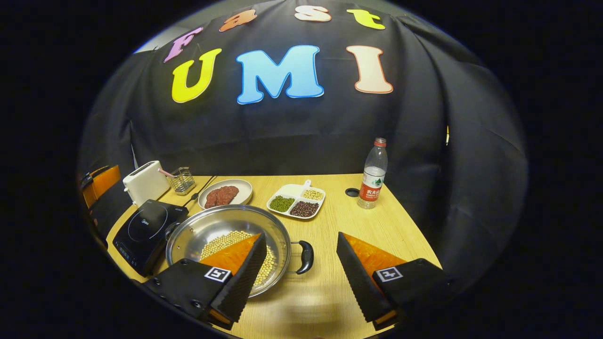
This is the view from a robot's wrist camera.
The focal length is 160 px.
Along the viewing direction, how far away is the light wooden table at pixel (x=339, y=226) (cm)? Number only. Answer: 36.3
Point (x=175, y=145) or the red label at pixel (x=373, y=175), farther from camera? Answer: point (x=175, y=145)
